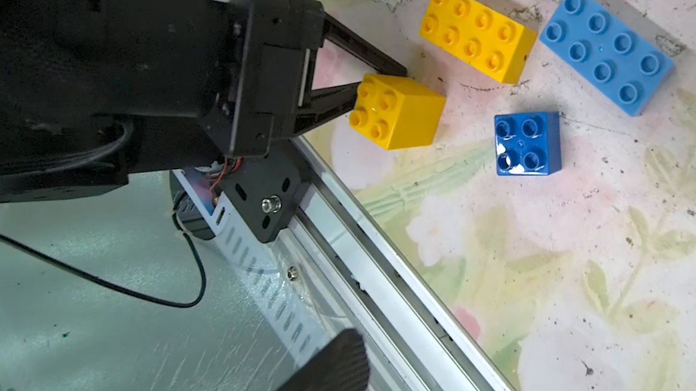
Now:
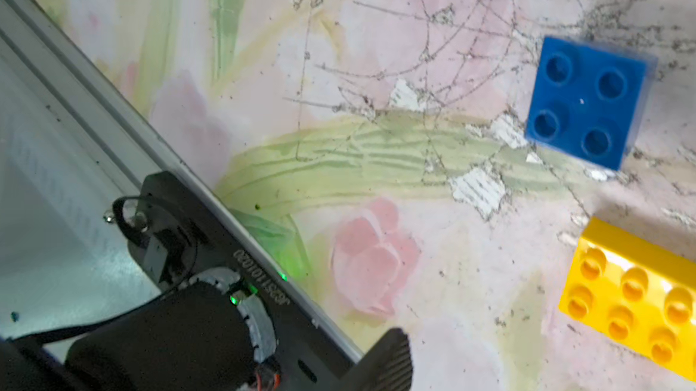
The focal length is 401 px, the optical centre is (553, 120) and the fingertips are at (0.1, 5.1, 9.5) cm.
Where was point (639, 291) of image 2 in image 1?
[466, 12]
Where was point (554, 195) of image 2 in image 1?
out of view
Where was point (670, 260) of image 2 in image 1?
[493, 6]
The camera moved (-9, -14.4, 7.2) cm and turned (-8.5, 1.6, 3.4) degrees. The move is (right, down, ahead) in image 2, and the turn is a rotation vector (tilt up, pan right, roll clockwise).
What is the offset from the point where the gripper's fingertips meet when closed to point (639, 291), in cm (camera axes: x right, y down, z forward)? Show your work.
Match in image 1: (466, 12)
Lens distortion: small
Without the rotation = (466, 12) rotated by (8.5, -1.6, -3.4) degrees = (441, -50)
Shift in y = -50 - 291 = -341 px
Pixels from centre = -50 - 120 = -170 px
Depth = (focal length · move down - pixels from centre · move ahead) / shift = (401 · (-14.4) - (-170) · 7.2) / (-341) = (-5774.4 - (-1224)) / (-341) = -4550.4 / (-341) = 13.3 cm
Right of the camera ≈ 2.9 cm
Down from the camera ≈ 5.3 cm
Offset = (right, down, depth) - fingertips = (2.9, 5.3, 13.3) - (0.1, 5.1, 9.5) = (2.8, 0.2, 3.8) cm
Is that point where the fingertips would close? no
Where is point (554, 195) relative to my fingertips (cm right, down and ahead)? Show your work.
Match in image 1: out of view, so can't triangulate
Depth by eye ≈ 17.0 cm
Right of the camera ≈ 0.1 cm
Down from the camera ≈ 2.9 cm
Offset = (right, down, depth) - fingertips = (0.1, 2.9, 17.0) - (0.1, 5.1, 9.5) = (0.0, -2.2, 7.5) cm
Is that point where the fingertips would close? no
